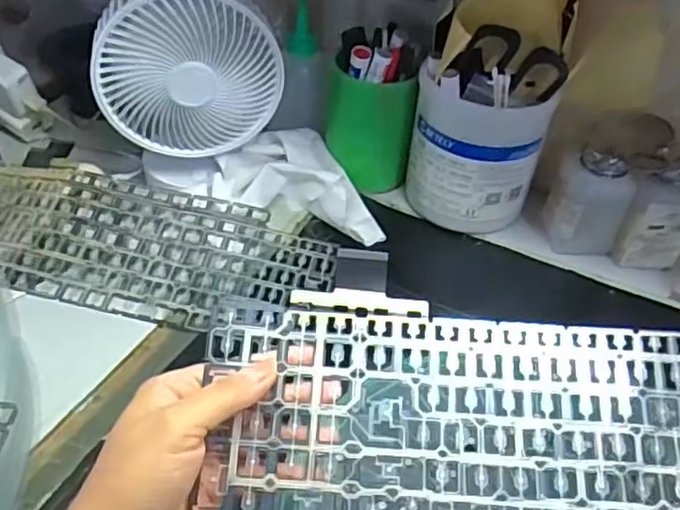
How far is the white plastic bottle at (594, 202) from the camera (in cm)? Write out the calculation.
Edge pixels: (588, 150), (588, 254)
True size ~ 9.1 cm
Apparent size = 254 - 150 = 104 px
Focal length ~ 640 px
Distance from the camera = focal length * true size / apparent size = 640 * 9.1 / 104 = 56.0 cm
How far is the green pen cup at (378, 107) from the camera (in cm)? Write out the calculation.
Edge pixels: (390, 23), (370, 193)
True size ~ 16.0 cm
Apparent size = sqrt((390 - 370)**2 + (193 - 23)**2) = 171 px
Distance from the camera = focal length * true size / apparent size = 640 * 16.0 / 171 = 59.9 cm
